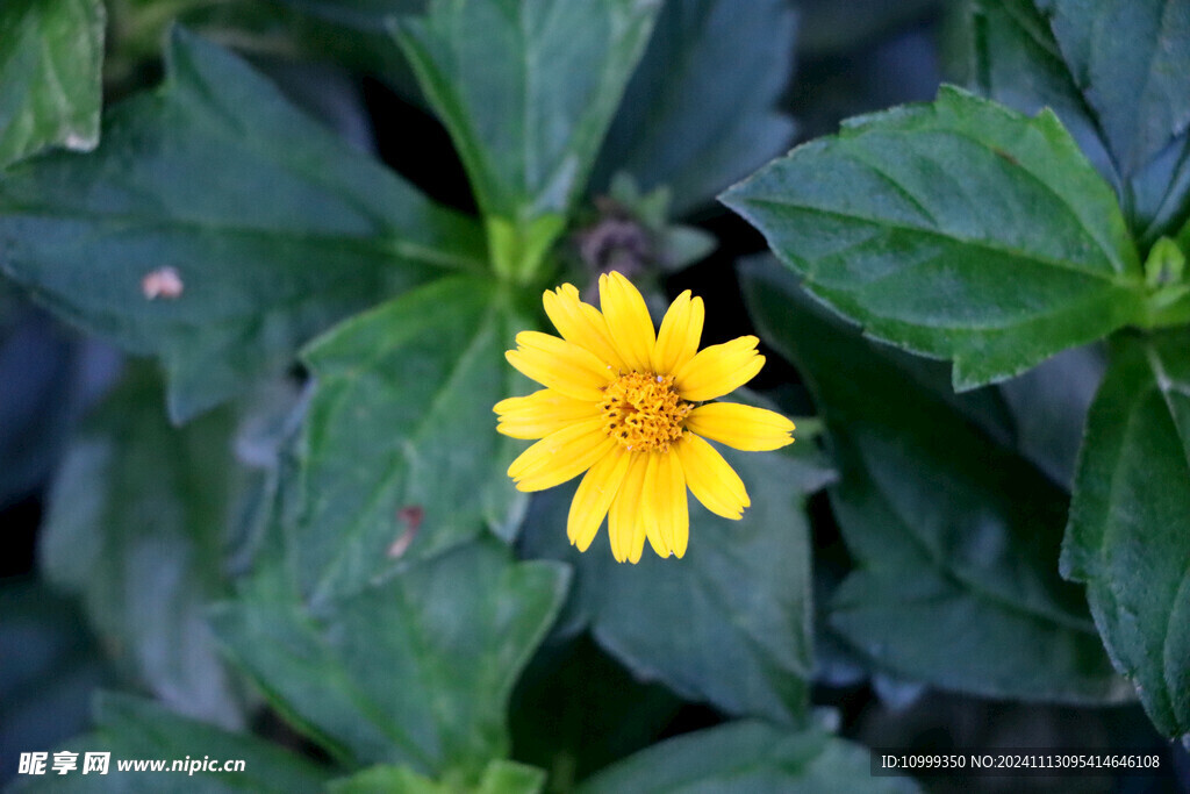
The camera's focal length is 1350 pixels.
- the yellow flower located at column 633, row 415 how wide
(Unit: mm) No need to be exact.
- My estimate is 25 mm.
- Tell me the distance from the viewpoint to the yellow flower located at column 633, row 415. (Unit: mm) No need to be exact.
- Close to 116 mm.
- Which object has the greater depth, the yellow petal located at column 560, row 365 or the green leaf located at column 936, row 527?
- Probably the green leaf.
